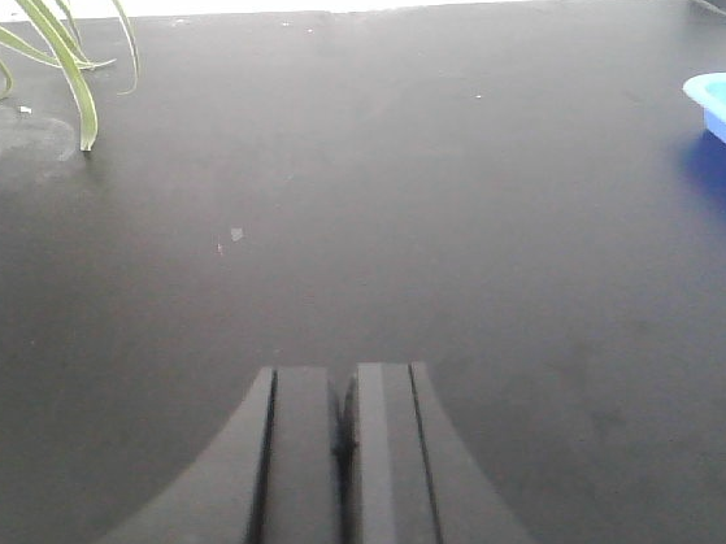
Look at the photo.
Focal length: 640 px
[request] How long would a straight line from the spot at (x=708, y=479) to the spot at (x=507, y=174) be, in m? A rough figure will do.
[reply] 0.24 m
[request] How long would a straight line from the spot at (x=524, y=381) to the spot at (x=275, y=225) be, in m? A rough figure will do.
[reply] 0.18 m
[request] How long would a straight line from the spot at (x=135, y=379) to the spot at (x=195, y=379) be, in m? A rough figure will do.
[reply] 0.03 m
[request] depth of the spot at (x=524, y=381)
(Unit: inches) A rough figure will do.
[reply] 12 in
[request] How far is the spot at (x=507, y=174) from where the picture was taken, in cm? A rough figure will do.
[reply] 45 cm
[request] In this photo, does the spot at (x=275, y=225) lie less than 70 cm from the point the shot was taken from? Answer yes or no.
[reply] Yes
